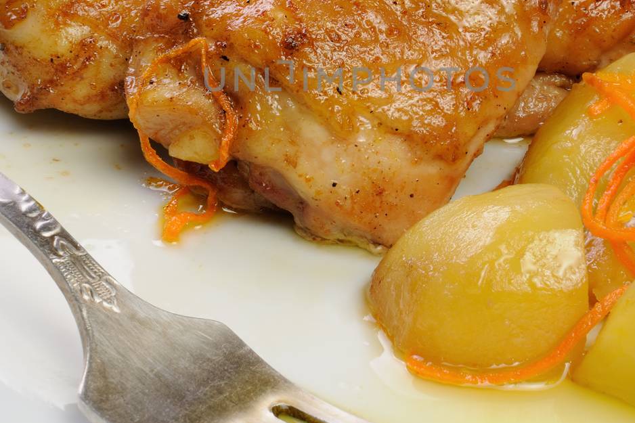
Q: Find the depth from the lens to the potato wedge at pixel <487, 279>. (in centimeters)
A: Estimated at 29.6 centimeters.
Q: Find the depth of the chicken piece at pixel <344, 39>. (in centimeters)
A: Estimated at 31.0 centimeters.
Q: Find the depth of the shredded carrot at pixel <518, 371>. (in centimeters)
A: Estimated at 29.5 centimeters.
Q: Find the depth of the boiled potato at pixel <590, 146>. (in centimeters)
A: Estimated at 33.0 centimeters.
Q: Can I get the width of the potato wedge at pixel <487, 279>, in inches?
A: Around 1.5 inches, I'd say.
